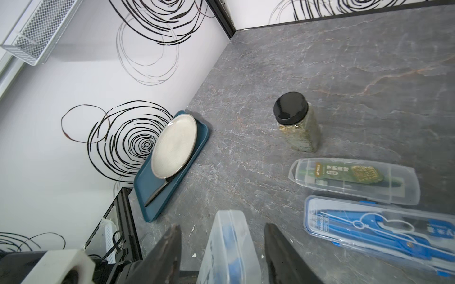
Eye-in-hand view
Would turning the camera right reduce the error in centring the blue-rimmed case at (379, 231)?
yes
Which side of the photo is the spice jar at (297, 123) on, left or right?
right
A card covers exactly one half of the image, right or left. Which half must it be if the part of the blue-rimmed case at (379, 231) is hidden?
right
